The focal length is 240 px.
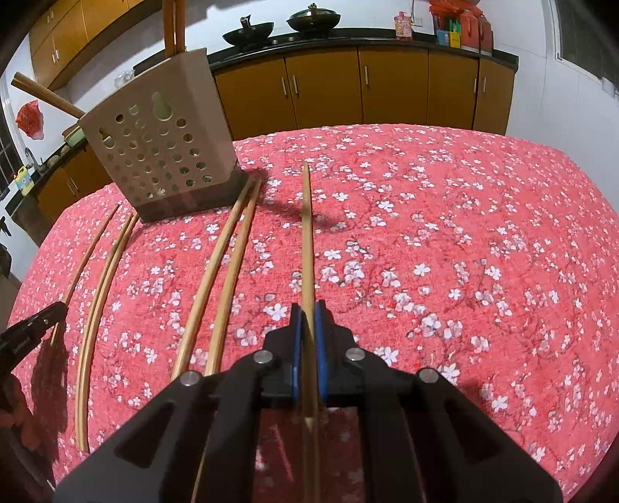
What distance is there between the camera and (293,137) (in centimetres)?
28.8

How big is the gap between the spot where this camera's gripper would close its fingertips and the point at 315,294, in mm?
16

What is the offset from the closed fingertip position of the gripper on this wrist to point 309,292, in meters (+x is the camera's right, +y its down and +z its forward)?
(-0.001, -0.013, 0.007)

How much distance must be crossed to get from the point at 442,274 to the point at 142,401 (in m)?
0.210

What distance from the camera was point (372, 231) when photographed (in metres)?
0.165

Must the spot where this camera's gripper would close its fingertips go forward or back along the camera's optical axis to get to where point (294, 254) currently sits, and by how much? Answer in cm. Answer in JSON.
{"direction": "forward", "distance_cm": 3.2}

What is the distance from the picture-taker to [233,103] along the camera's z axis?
3.484ft

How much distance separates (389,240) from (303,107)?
1246mm

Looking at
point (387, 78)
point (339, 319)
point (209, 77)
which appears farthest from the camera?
point (387, 78)

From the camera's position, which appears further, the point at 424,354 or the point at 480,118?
the point at 480,118

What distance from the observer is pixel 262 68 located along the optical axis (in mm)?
927

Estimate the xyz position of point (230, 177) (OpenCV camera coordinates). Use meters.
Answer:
(-0.071, -0.068, 0.200)

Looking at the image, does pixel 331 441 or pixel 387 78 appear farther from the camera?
pixel 387 78

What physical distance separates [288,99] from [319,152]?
3.598 ft

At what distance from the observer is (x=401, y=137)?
26.4 centimetres

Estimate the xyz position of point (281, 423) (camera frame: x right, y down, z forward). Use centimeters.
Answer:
(-1.3, 8.4, 9.4)

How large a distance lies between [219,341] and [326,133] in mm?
274

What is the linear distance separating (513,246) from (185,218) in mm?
294

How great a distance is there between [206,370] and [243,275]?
67 millimetres

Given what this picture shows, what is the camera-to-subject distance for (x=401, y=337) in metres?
0.114

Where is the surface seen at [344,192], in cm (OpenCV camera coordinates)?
(3.0, -5.1, 19.8)

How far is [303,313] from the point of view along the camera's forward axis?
125 millimetres

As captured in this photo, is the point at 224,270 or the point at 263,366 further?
the point at 224,270

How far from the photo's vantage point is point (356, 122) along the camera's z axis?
1.211 m

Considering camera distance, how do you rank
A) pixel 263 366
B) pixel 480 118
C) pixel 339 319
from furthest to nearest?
pixel 480 118 → pixel 339 319 → pixel 263 366

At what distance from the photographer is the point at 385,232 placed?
0.163m

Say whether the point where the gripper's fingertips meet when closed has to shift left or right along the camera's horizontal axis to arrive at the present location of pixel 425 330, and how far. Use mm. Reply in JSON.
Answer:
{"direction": "right", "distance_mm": 63}
